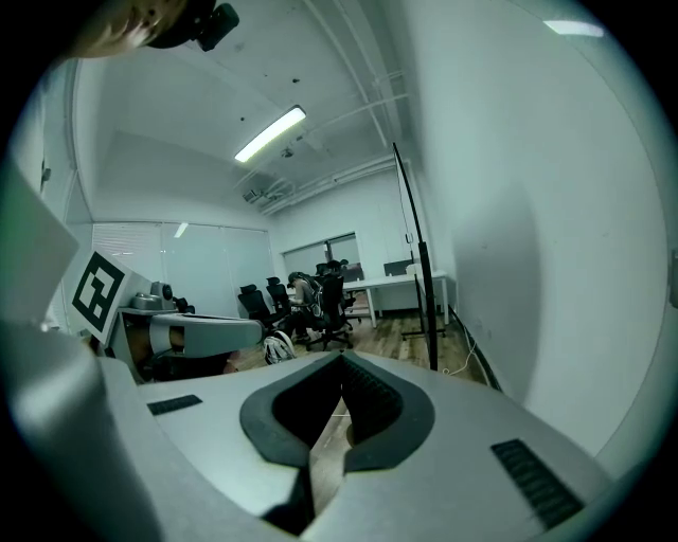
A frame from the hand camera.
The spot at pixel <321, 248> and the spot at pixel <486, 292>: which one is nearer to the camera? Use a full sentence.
Of the two, the spot at pixel <321, 248> and the spot at pixel <486, 292>, the one nearest the camera is the spot at pixel <486, 292>.
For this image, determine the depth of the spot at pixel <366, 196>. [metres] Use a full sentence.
The picture puts the spot at pixel <366, 196> at a depth of 3.06 meters.
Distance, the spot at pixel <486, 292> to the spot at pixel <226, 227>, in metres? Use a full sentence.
Measured in 3D, the distance from the spot at pixel <486, 292> to the spot at pixel <226, 227> is 4.21 meters.
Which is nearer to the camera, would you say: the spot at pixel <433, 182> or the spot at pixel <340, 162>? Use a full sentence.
Comparing how far the spot at pixel <433, 182> and the spot at pixel <340, 162> are from the camera, the nearer is the spot at pixel <433, 182>.
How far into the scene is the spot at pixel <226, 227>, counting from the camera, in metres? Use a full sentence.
By my estimate, the spot at pixel <226, 227> is 2.90 meters from the camera.
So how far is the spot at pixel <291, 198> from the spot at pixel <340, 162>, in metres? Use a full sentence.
The real-world distance between the spot at pixel <291, 198> and the spot at pixel <340, 162> is approximately 1.37 meters.
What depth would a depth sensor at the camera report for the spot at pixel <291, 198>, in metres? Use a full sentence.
From the viewpoint of this photo, the spot at pixel <291, 198> is 3.32 meters away.
